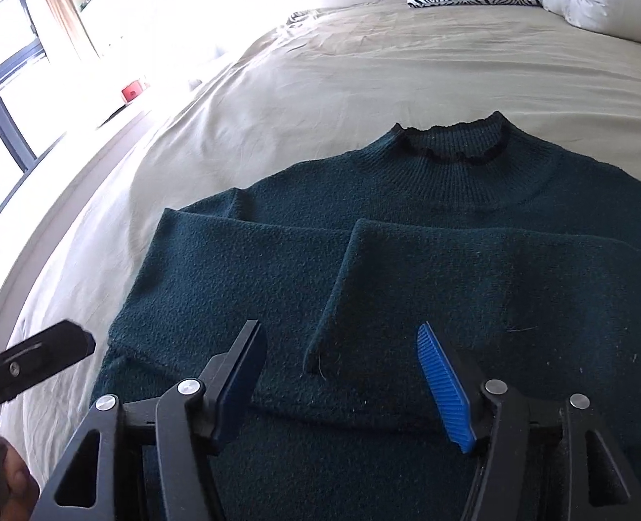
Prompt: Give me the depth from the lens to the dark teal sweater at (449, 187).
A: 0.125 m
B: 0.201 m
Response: B

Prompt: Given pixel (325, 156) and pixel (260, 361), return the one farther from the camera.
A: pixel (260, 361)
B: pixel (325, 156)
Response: B

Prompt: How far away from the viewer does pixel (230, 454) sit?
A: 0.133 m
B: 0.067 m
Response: A

